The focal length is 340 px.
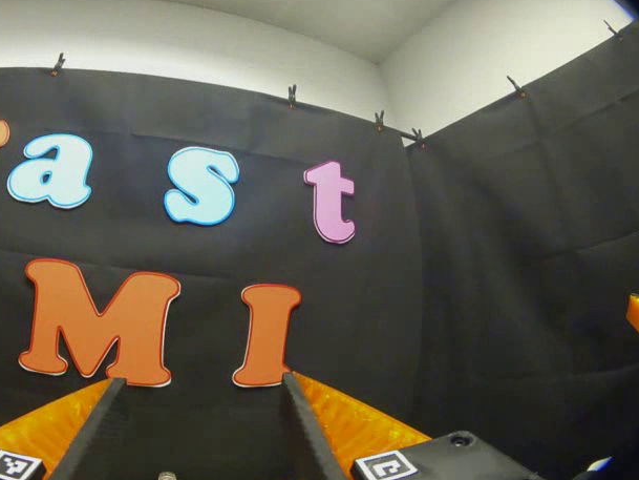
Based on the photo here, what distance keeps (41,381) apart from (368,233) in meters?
0.804

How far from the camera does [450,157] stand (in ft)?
2.946

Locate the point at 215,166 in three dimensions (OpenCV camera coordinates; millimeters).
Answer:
(-206, -171, 637)

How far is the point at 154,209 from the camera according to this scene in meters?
0.572

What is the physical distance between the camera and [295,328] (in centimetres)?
68.6

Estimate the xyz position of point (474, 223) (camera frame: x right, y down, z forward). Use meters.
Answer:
(0.442, -0.047, 0.858)

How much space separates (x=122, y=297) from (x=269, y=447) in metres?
0.526

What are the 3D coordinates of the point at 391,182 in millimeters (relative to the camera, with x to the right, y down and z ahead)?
(195, -163, 843)

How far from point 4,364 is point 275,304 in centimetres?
58.7

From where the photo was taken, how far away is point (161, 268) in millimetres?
567

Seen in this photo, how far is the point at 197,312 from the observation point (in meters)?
0.589

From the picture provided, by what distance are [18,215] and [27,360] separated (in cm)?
33.4

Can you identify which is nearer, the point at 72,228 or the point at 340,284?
the point at 72,228

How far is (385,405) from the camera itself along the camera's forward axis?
0.792 metres

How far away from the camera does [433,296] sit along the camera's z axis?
0.859m

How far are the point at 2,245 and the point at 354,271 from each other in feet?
2.463

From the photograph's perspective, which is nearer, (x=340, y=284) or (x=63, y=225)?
(x=63, y=225)

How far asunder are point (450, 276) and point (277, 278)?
467mm

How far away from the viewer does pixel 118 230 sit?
1.750 feet

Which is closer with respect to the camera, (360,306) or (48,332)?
(48,332)

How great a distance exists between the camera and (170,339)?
56.2 cm
